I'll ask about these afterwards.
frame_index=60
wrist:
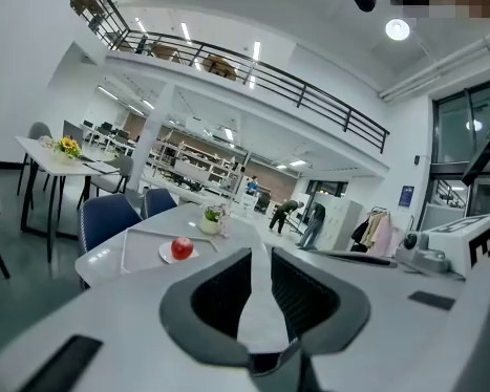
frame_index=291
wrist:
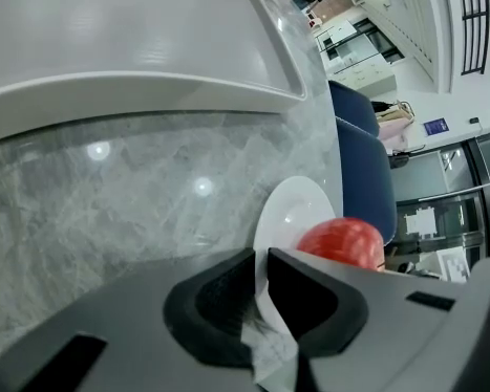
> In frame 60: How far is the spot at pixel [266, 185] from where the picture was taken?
6.76 metres
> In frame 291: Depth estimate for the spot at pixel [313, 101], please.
0.24 metres
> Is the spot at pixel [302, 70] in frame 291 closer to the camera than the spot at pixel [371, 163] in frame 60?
Yes
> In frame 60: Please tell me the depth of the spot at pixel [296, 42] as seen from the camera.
2.84 metres
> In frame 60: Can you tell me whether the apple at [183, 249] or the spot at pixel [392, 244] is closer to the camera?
The apple at [183, 249]
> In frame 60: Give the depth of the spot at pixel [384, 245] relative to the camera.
2.44 metres
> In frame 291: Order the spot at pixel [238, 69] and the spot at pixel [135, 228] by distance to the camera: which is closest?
The spot at pixel [135, 228]
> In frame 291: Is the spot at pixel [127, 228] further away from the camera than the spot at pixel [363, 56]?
No
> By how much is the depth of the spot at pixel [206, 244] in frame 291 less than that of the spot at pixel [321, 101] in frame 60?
2.90 metres
